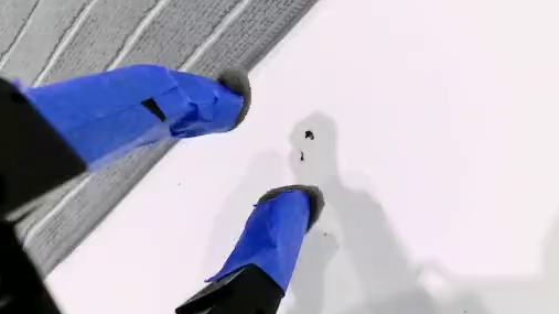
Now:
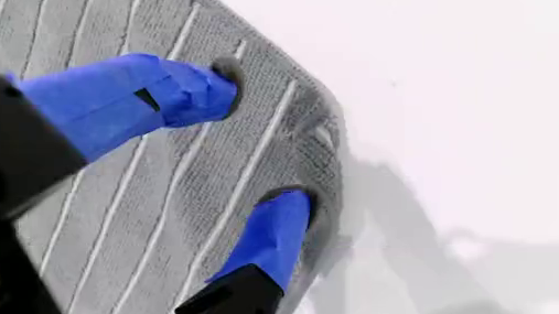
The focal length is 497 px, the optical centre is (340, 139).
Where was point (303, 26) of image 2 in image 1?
out of view
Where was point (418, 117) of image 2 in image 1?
out of view
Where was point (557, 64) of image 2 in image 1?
out of view
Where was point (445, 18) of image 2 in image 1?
out of view
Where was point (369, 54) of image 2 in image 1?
out of view
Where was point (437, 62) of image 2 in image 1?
out of view
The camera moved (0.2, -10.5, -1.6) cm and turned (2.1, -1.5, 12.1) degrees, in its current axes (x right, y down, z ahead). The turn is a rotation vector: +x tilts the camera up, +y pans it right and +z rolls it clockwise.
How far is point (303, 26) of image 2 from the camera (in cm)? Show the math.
Same point in image 1: out of view, so can't triangulate
Depth ≈ 18.8 cm
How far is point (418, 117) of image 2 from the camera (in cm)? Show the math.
Same point in image 1: out of view, so can't triangulate
Depth ≈ 17.3 cm
